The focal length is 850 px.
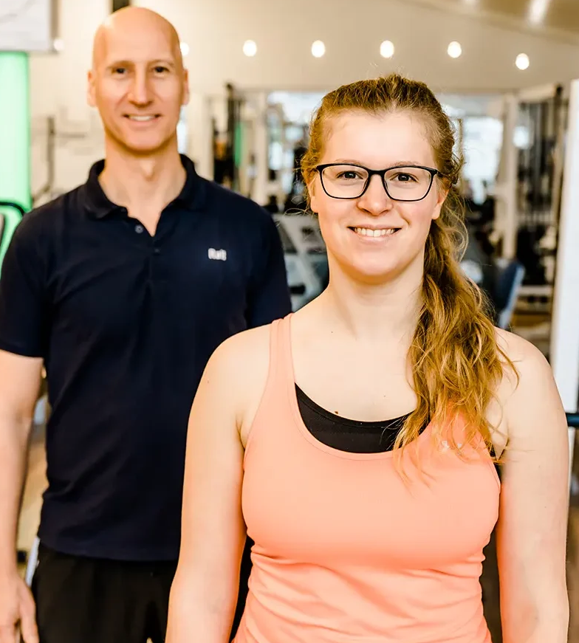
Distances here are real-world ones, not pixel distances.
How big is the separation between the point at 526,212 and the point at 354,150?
8.54 metres

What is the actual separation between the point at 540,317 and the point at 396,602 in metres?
8.48

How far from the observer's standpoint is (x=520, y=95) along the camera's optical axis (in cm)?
857

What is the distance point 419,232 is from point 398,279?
7 centimetres

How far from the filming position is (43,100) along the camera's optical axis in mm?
10739

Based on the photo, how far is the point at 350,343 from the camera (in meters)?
1.10

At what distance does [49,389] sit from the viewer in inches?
61.1

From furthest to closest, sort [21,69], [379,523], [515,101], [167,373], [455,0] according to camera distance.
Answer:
1. [455,0]
2. [515,101]
3. [21,69]
4. [167,373]
5. [379,523]

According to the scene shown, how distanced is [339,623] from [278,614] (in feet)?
0.26

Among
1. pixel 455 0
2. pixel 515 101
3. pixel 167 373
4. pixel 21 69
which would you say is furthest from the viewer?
pixel 455 0

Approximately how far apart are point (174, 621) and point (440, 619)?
1.15 ft

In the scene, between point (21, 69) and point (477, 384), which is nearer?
point (477, 384)

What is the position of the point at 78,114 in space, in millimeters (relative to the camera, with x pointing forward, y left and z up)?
(10661, 2631, 2589)

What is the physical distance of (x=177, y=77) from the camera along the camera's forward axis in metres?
1.60

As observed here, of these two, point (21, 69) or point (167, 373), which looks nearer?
point (167, 373)

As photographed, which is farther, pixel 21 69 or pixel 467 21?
pixel 467 21

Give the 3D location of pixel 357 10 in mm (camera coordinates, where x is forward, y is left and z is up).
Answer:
(10645, -849, 3865)

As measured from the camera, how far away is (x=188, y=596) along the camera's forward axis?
1116 mm

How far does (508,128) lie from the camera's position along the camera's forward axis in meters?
8.42

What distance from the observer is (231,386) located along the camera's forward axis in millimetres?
1067

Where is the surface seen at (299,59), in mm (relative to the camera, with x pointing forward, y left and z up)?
(10661, -124, 3267)

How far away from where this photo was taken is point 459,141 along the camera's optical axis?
1181 mm

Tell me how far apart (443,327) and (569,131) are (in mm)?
1484
